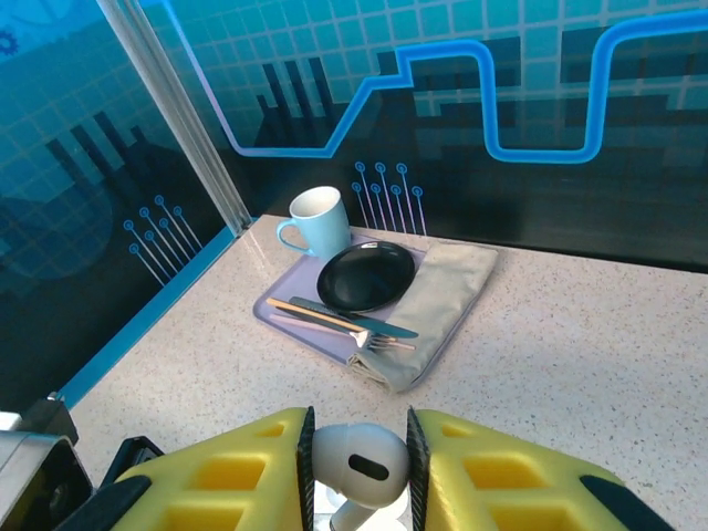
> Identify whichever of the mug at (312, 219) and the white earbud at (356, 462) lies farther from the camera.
the mug
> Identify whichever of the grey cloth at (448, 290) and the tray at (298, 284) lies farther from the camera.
the tray
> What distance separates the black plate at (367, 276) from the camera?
66 cm
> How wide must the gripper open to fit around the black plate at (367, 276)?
15 cm
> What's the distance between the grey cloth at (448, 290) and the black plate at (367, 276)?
14 cm
